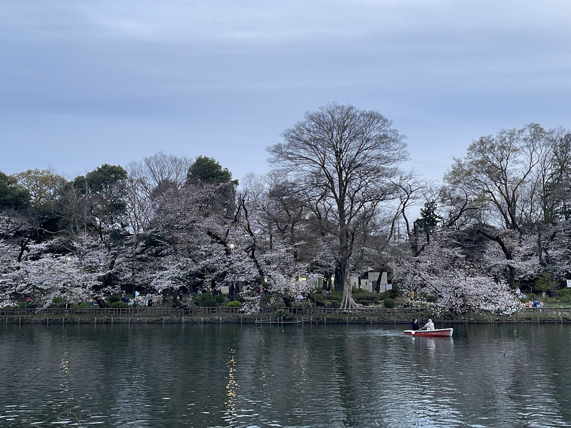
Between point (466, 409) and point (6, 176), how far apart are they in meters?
67.3

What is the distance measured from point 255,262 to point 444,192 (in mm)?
23931

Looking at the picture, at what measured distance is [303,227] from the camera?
189 feet

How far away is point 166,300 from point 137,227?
28.2 ft

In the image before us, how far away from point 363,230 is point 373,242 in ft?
6.62

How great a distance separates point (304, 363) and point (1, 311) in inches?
1468

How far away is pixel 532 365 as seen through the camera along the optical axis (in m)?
28.8

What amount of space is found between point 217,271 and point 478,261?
2936cm

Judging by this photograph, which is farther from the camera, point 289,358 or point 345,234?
point 345,234

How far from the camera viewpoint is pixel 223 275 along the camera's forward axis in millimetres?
63152

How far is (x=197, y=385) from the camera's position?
24759 mm

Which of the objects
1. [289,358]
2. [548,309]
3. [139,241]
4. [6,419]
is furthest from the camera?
[139,241]

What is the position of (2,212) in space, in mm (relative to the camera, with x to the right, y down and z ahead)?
(-31409, -193, 66018)

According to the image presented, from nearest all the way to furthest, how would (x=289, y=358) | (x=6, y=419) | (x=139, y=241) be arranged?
(x=6, y=419) < (x=289, y=358) < (x=139, y=241)

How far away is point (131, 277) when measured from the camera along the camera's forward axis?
6122 centimetres

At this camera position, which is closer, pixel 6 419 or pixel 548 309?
pixel 6 419

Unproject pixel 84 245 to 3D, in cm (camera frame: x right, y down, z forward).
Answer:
(-2040, 321, 6020)

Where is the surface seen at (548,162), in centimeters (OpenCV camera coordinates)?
(2944, -581, 6628)

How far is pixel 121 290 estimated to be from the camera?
204 ft

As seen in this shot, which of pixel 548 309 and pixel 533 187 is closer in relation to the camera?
pixel 548 309

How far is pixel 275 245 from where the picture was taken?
56.5m

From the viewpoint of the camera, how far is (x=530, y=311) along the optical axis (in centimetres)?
5139

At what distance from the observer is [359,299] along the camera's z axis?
62480 mm
